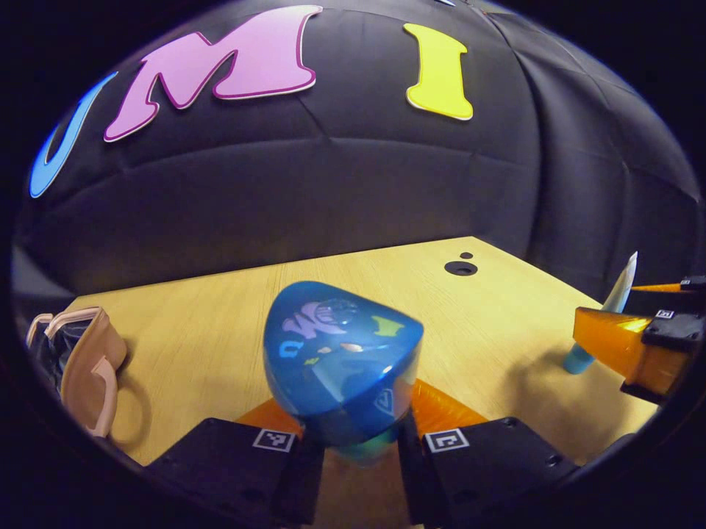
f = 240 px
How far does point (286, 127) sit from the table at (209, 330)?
12.9in.
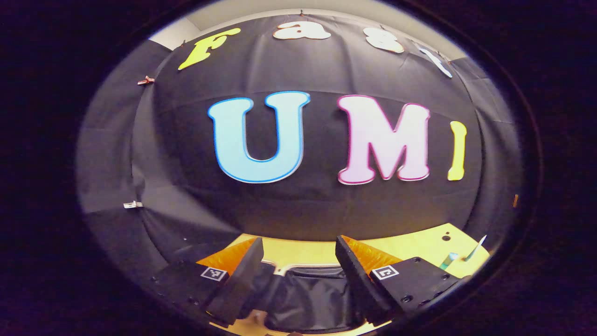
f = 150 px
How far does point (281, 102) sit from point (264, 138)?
5.4in.
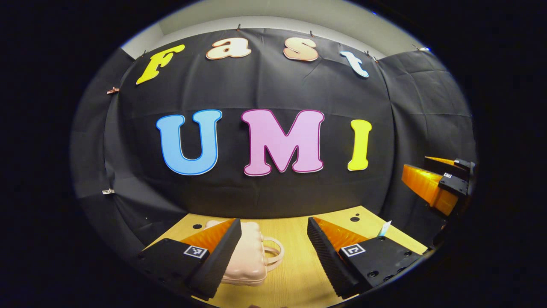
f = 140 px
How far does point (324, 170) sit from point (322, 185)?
3.3in.
